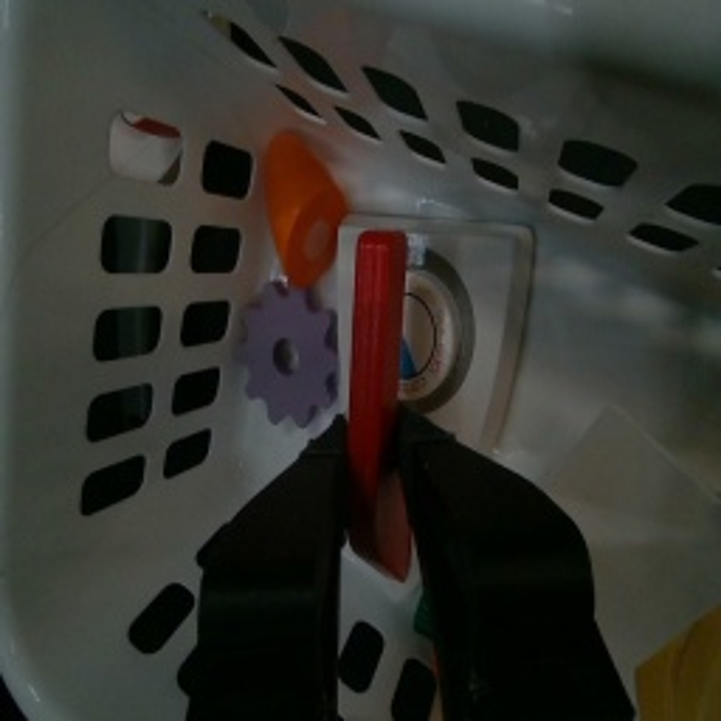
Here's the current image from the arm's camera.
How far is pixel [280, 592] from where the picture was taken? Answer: ~70mm
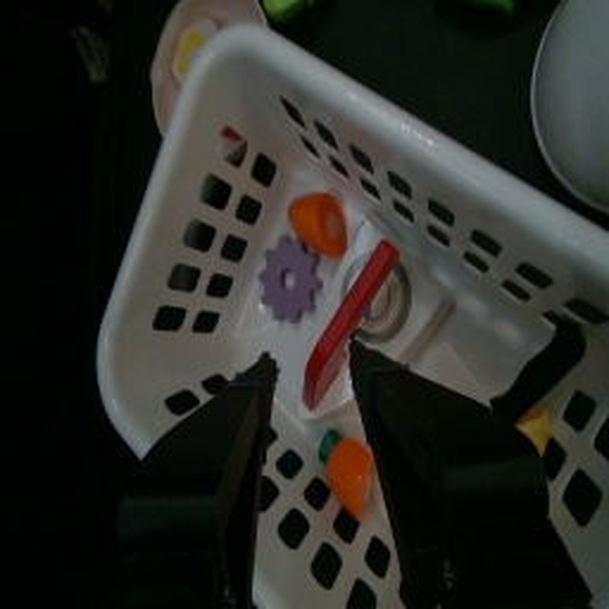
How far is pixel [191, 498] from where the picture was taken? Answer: ~70mm
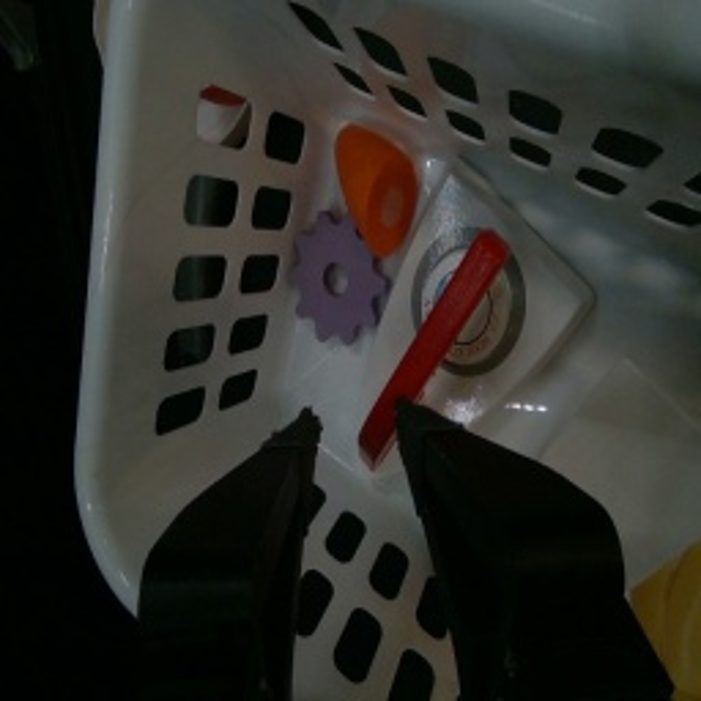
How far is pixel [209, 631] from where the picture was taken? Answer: ~69mm
